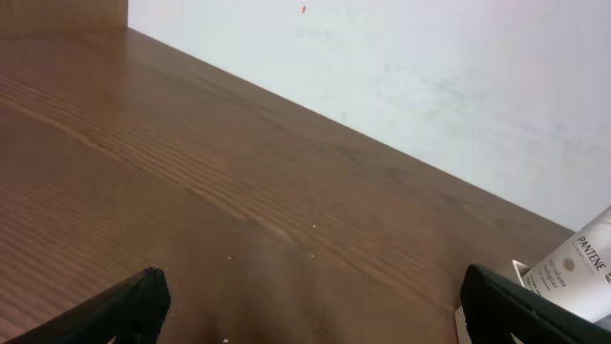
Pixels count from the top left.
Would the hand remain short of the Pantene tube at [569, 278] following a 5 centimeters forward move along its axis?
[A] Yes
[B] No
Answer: A
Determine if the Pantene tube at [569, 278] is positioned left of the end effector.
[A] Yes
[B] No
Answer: B
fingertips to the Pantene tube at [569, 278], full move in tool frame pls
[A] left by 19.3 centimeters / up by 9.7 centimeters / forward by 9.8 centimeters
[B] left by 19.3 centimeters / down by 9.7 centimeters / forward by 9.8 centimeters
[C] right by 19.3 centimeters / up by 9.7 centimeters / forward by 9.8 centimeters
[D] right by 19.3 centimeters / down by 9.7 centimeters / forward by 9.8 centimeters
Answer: D
